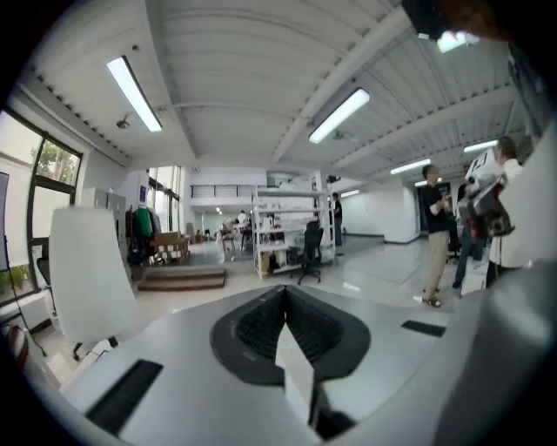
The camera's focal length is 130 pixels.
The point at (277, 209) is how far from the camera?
2.73m
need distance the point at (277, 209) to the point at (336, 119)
1.92m
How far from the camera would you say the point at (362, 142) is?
2.56m
